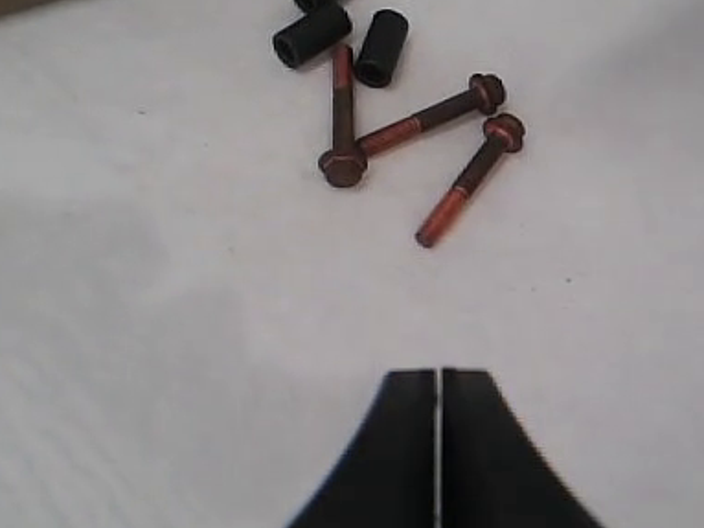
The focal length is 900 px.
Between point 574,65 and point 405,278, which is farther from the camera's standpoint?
point 574,65

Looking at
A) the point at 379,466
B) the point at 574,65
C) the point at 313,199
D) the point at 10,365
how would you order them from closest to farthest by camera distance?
the point at 379,466, the point at 10,365, the point at 313,199, the point at 574,65

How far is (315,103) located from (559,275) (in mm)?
128

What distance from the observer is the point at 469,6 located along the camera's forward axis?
1.406ft

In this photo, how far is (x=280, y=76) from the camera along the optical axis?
398 mm

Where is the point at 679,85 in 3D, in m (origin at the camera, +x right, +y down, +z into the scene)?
(0.159, -0.086, 0.426)

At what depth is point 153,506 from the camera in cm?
32.0

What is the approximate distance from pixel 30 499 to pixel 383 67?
213mm

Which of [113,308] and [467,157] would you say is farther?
[467,157]

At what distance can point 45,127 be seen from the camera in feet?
1.22

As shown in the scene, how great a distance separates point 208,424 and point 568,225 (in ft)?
0.56

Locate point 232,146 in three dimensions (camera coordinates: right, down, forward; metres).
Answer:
(-0.050, -0.049, 0.381)

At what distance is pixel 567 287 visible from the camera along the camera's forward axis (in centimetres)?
37.3

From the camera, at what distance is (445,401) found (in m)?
0.11

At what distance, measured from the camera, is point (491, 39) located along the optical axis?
0.42 meters

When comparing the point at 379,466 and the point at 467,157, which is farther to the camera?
the point at 467,157

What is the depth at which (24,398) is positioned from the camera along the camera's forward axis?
0.33m

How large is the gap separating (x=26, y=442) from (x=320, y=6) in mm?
213

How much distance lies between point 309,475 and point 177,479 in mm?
45

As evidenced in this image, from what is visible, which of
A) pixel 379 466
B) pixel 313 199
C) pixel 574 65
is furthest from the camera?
pixel 574 65

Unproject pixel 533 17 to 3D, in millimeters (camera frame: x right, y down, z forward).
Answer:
(89, -120, 431)

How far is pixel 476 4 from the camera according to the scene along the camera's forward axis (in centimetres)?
43.0

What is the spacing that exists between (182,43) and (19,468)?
0.18 metres
